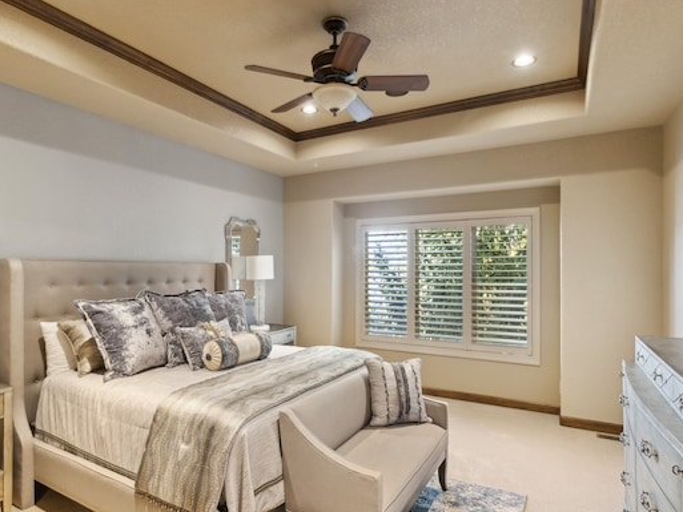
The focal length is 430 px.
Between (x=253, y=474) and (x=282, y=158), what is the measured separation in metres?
3.50

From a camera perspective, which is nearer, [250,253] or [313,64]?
[313,64]

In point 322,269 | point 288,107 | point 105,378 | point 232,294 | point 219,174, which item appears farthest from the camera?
point 322,269

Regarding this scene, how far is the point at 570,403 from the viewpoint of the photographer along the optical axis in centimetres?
398

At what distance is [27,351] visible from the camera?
268 centimetres

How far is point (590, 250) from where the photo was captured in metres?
3.97

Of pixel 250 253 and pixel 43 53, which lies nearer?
pixel 43 53

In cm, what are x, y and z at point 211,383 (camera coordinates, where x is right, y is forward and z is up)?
(-74, 234, -72)

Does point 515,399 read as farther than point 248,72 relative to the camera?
Yes

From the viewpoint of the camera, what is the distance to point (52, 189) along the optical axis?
3.03 m

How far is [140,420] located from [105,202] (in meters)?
2.00

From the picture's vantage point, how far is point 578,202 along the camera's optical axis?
4.02 metres

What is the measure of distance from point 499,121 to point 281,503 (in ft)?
11.2

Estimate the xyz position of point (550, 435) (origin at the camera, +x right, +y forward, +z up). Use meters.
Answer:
(1.86, 3.81, -1.62)

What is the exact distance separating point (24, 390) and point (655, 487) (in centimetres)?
335

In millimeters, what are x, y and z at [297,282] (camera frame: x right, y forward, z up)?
(-578, 5474, -351)

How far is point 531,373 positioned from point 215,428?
3.71m

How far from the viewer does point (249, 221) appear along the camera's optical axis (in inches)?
192

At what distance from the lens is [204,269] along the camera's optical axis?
4.17 meters

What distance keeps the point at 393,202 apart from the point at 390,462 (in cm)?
359

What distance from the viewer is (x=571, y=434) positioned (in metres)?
3.84

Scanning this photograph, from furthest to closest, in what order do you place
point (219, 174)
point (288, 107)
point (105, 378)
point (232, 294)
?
point (219, 174) → point (232, 294) → point (288, 107) → point (105, 378)

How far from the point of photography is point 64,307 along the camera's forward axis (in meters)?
2.94
